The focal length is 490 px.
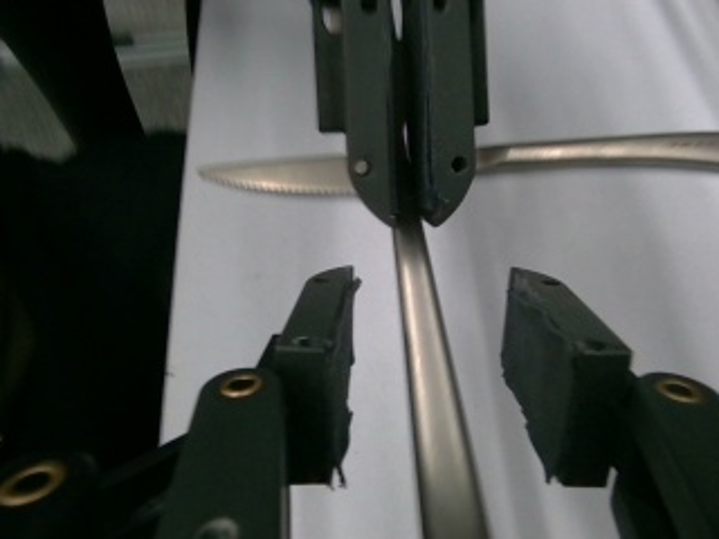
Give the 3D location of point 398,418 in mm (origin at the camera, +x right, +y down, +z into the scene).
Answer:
(13, 50, 163)

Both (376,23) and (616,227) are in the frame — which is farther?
(616,227)

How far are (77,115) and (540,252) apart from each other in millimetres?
398

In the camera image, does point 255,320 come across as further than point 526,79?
No

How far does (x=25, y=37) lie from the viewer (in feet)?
1.134

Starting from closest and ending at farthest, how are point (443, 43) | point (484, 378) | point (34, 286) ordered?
point (443, 43)
point (484, 378)
point (34, 286)

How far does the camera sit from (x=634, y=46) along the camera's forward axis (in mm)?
230

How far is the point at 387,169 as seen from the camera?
0.099 m

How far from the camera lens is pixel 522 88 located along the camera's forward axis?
0.730 ft

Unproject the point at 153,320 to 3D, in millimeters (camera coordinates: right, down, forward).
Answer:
(-103, 25, 249)

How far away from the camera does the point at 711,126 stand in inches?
8.14

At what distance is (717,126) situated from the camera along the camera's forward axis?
0.207 m

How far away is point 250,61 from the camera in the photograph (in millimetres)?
239

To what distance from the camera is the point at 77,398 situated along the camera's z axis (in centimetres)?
22.8

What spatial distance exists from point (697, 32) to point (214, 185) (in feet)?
0.797

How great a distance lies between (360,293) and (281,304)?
0.030 m

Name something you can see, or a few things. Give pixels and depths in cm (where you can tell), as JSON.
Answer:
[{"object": "metal utensil handle", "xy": [434, 382]}, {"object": "knife", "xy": [490, 158], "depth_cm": 20.2}]

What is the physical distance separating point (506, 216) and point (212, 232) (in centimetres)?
11.8
